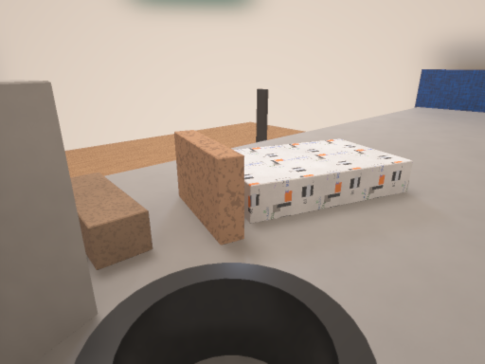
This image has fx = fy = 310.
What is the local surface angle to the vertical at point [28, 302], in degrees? 0 degrees
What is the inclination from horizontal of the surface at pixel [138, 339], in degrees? 90 degrees
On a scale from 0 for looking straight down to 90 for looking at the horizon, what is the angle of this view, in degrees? 70 degrees
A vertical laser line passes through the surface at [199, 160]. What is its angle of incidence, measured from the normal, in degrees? 90 degrees
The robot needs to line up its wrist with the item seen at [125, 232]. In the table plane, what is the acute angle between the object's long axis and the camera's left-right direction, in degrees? 50 degrees
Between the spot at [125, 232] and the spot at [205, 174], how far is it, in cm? 8 centimetres
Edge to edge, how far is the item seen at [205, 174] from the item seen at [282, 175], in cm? 2 centimetres
